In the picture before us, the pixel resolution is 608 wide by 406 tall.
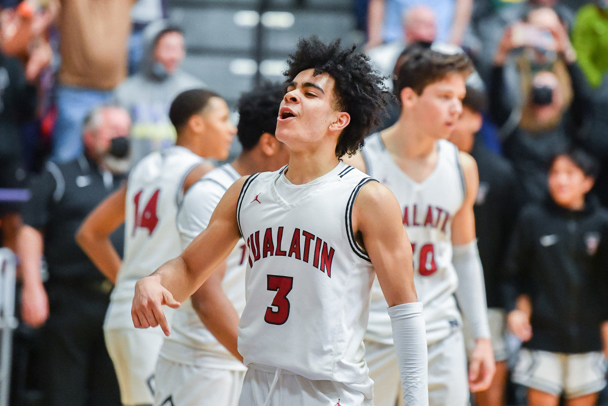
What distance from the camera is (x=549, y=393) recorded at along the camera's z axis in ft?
38.1

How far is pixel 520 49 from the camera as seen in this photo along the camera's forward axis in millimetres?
15453

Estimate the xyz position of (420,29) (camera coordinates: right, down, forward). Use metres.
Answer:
(1.11, -1.65, 14.83)

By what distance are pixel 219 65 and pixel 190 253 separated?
1246 centimetres

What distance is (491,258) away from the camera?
41.0 ft

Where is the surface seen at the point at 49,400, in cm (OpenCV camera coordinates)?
(-178, 138, 1087)

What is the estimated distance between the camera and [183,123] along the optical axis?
8.48m

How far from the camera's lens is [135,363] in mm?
8539

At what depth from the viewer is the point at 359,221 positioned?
512cm

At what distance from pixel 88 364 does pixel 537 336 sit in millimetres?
3470

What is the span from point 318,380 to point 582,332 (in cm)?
699

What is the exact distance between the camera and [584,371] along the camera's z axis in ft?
38.5

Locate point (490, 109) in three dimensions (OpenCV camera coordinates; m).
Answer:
(1.87, -0.94, 15.63)

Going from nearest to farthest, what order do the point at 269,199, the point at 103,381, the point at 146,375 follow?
1. the point at 269,199
2. the point at 146,375
3. the point at 103,381

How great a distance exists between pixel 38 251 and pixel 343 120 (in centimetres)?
617

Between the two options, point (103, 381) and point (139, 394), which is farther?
point (103, 381)

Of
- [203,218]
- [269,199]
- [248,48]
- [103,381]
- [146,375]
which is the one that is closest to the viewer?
[269,199]

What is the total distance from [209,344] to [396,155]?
1.63m

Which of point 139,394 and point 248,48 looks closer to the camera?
point 139,394

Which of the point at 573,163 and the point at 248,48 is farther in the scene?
the point at 248,48

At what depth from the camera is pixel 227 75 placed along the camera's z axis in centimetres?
1781

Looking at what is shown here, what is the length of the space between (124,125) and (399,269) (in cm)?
817

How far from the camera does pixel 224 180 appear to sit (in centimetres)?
701
